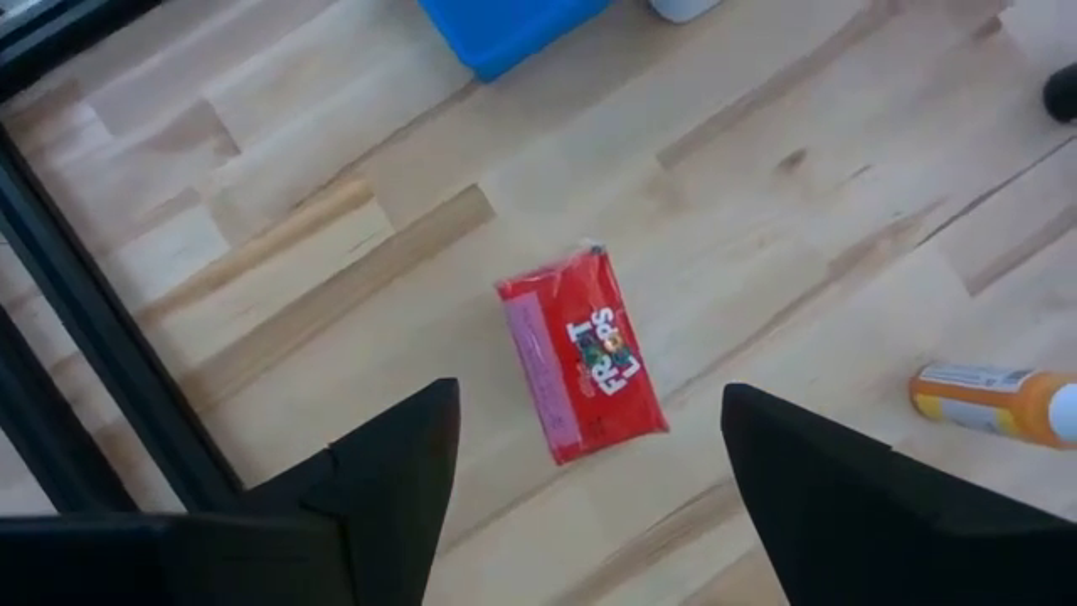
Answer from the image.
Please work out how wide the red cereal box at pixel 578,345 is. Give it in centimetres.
4.0 centimetres
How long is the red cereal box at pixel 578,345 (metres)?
0.065 metres
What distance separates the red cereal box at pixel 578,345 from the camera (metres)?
0.186 metres
